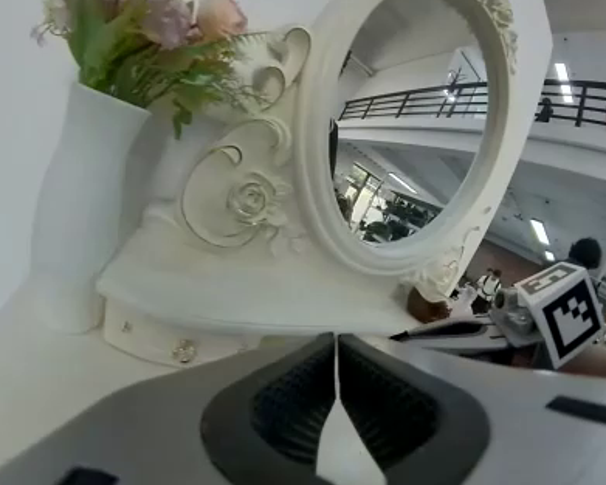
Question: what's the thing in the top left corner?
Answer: It's a bunch of flowers with green leaves, in pink and pale tones.

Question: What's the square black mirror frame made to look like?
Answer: The mirror frame is actually oval and white, with carved floral and scroll decoration around it.

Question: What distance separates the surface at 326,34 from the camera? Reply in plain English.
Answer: 0.234 metres, roughly.

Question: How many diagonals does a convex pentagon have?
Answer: A convex pentagon has five diagonals.

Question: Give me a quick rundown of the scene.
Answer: A gripper points at a white vanity-style piece with an ornate mirror, and a white vase of flowers stands to the left. On the right there's a cube with black-and-white marker patterns. The background is a large indoor space with strip lights and people.

